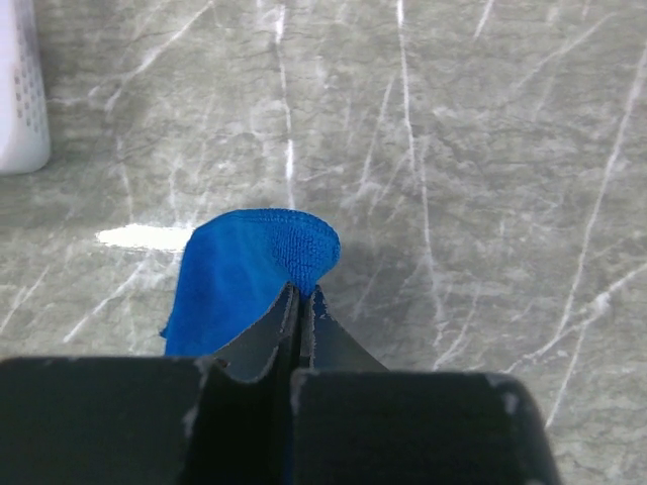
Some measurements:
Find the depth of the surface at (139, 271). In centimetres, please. around 29.9 cm
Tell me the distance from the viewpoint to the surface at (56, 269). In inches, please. around 11.6 in
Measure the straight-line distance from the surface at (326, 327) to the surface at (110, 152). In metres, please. around 0.275 m
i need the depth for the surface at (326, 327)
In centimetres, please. around 9.9 cm
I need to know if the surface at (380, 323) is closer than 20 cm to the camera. nope
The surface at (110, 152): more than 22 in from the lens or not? nope
